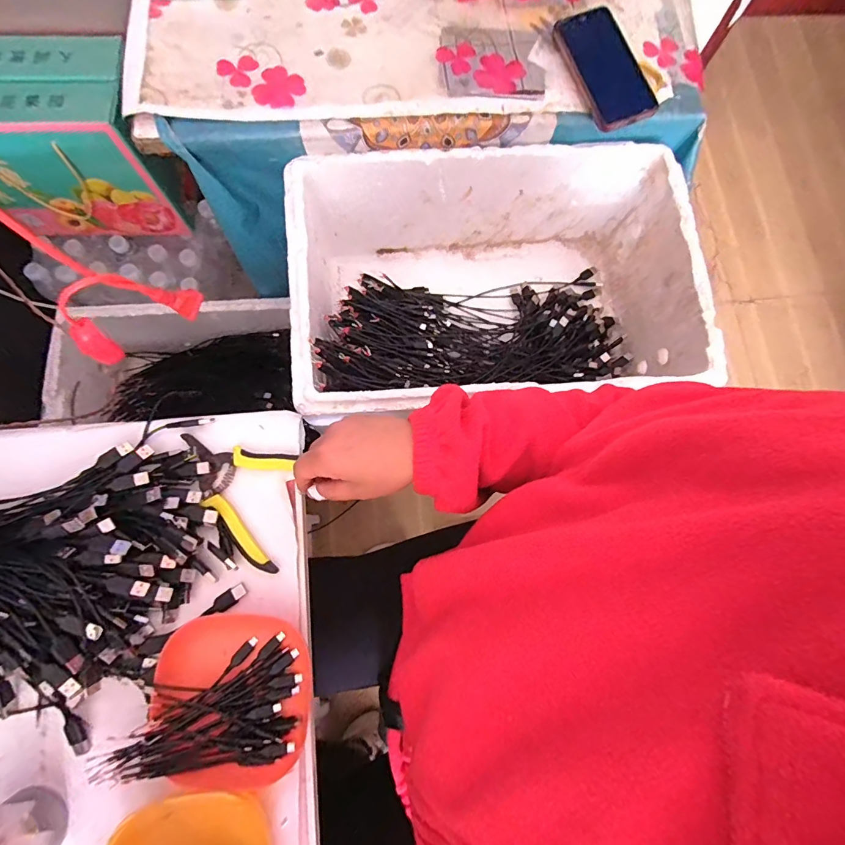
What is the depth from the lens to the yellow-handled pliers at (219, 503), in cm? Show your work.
Opposite edges: (182, 434), (275, 573)
True size across the view ≈ 17.3 cm
Size in the image = √((275 − 182)² + (573 − 434)²) = 167 px
Focal length ≈ 420 px
Depth = focal length × true size / size in the image = 420 × 17.3 / 167 = 43.5 cm
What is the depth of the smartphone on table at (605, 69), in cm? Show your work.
Opposite edges: (576, 13), (632, 123)
True size across the view ≈ 15.4 cm
Size in the image = √((632 − 576)² + (123 − 13)²) = 123 px
Depth = focal length × true size / size in the image = 420 × 15.4 / 123 = 52.6 cm
